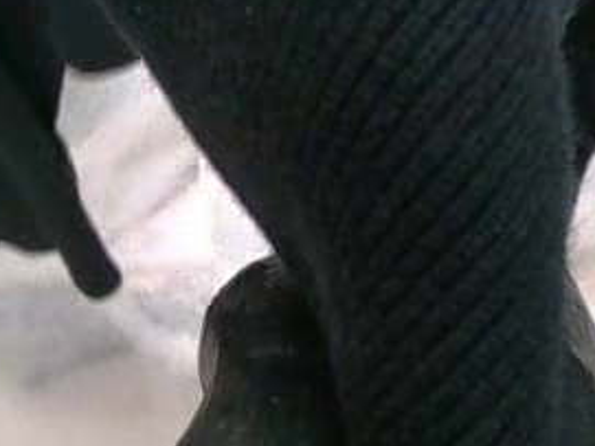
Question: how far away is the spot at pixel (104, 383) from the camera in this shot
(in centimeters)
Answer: around 85.3 centimeters

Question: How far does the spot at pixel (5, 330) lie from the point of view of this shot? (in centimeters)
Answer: around 89.0 centimeters

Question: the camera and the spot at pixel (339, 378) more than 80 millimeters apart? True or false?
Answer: false

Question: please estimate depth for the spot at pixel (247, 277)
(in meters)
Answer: around 0.080 meters

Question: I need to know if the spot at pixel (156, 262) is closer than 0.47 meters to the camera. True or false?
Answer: false

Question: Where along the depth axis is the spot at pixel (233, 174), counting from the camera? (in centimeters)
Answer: around 6.5 centimeters

